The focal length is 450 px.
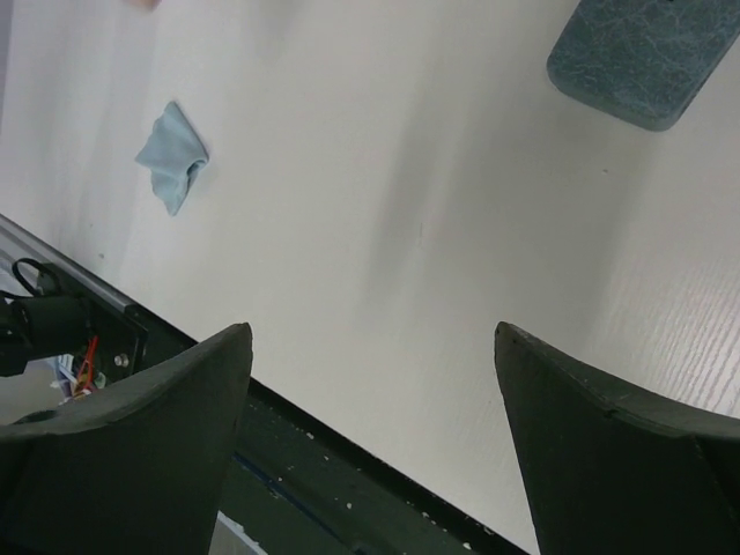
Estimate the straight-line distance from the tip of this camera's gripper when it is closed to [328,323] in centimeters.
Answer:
19.5

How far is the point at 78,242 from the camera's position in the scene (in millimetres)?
508

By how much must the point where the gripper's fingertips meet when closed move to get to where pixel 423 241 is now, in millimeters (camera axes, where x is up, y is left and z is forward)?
(43, -33, 148)

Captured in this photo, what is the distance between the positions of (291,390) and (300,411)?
0.059 feet

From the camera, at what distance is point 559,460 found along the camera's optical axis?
0.097 meters

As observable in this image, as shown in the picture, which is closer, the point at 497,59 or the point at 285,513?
the point at 497,59

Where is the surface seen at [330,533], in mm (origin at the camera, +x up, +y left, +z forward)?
(-194, 35, 344)

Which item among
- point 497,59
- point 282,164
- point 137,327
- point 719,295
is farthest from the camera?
point 137,327

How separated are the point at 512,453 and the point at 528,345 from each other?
0.615ft

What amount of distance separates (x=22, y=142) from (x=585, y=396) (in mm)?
708

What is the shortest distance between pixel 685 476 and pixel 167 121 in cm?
45.5

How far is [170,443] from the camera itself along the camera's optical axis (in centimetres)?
9.1

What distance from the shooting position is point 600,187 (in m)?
0.243

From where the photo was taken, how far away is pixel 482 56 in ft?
0.890

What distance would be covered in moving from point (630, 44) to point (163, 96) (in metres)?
0.387

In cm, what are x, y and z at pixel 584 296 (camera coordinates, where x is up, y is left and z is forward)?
(-0.9, -11.6, 25.0)

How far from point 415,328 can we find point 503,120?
5.56 inches

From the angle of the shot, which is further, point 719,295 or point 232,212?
point 232,212

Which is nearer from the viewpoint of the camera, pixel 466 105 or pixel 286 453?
pixel 466 105

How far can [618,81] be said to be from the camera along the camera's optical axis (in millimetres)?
208

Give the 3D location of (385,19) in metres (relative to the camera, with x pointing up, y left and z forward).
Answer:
(0.176, -0.007, 0.302)

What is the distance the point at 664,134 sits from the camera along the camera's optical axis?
227 millimetres

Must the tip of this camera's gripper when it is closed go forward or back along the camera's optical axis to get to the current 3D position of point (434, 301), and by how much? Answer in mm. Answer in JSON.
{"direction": "forward", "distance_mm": 147}

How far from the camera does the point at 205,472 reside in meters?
0.109

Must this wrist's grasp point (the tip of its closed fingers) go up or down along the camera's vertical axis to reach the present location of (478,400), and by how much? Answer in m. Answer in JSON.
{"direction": "down", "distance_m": 0.059}

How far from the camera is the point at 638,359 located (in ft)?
0.782

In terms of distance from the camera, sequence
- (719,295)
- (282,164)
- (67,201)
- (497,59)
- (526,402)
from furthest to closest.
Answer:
(67,201)
(282,164)
(497,59)
(719,295)
(526,402)
